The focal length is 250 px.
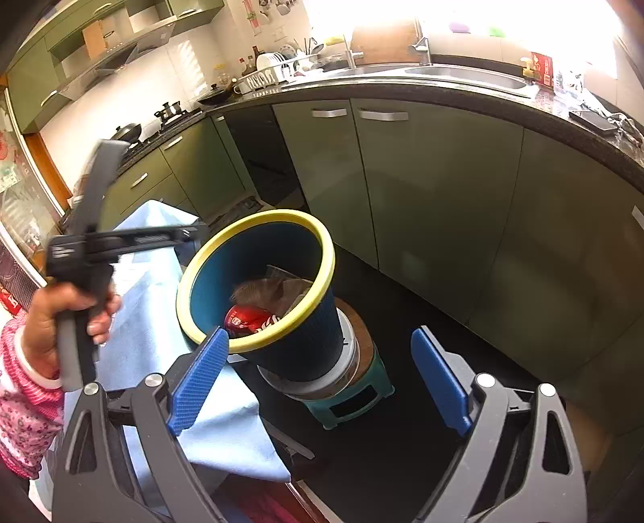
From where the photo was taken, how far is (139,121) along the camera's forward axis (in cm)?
132.8

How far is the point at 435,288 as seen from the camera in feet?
2.412

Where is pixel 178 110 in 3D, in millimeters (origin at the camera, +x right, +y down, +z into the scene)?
(-1007, -1096, 1306)

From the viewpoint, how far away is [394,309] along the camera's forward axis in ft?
2.973

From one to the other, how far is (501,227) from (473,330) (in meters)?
0.433

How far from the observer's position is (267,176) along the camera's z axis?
124.4 cm

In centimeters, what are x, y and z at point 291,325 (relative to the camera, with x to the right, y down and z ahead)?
(-2.8, 6.1, 24.0)

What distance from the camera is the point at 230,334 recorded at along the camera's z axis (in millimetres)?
344

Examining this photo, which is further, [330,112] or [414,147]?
[330,112]

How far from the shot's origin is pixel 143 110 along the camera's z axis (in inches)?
51.17

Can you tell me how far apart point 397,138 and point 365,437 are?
840 millimetres

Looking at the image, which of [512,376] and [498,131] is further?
[512,376]

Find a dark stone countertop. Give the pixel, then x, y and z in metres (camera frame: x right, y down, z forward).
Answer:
(442, 94), at (0.219, -0.300, 0.322)

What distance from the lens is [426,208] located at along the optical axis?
0.559 meters

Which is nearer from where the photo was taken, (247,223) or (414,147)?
(247,223)

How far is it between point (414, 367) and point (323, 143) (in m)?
0.786

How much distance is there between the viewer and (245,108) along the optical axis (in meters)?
0.903

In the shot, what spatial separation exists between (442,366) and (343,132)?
65.4 centimetres
